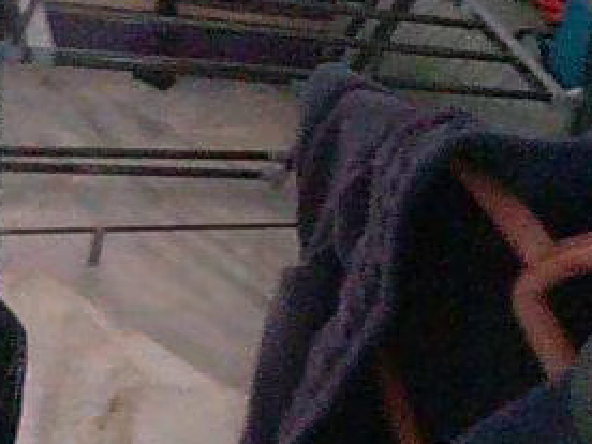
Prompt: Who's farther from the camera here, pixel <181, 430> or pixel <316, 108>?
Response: pixel <181, 430>

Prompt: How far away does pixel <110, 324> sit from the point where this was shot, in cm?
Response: 114.3 centimeters

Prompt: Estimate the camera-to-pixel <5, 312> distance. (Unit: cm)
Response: 9.4 centimeters

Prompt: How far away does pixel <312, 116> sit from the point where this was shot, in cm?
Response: 22.6 centimeters

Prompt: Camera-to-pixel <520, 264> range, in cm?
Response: 19.4 centimeters

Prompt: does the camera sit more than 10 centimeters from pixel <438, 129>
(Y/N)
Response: Y

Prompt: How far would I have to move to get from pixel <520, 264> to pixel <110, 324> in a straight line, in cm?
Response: 100.0 centimeters

